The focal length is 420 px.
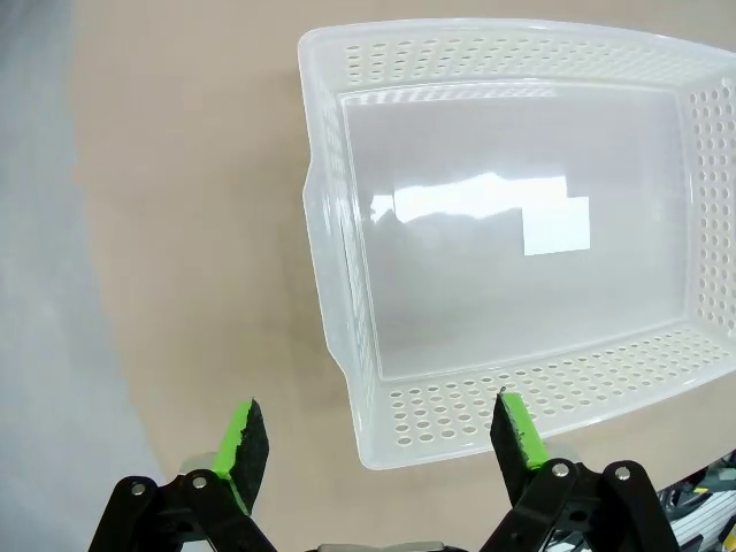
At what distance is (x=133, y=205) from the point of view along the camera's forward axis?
9.43 inches

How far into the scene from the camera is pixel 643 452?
0.297 metres

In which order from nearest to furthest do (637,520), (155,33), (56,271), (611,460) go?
1. (637,520)
2. (155,33)
3. (56,271)
4. (611,460)

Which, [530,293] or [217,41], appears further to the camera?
[530,293]

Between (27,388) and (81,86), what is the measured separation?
0.828ft

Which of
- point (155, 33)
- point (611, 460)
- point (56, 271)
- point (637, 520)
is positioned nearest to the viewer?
point (637, 520)

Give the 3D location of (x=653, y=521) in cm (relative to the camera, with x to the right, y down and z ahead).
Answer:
(6.5, 5.4, 6.7)

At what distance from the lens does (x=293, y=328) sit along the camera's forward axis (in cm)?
26.0

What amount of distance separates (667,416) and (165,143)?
0.450m

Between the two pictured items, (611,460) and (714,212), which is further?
(611,460)

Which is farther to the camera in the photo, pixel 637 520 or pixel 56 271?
pixel 56 271

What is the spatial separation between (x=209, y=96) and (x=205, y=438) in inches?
9.30

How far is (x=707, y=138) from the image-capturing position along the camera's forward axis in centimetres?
21.7

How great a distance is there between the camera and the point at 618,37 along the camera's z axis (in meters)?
0.153

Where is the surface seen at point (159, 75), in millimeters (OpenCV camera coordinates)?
(-133, -132, 221)

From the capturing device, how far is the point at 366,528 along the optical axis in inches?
11.79

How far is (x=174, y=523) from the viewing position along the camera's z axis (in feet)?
0.287

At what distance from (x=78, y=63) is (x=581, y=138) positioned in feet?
1.149

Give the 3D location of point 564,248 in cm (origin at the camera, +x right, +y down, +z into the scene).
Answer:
(13.0, -2.2, 25.4)

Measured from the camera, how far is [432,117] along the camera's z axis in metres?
0.234

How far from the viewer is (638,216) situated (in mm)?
250

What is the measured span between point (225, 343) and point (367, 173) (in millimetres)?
141

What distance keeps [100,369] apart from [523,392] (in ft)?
0.975
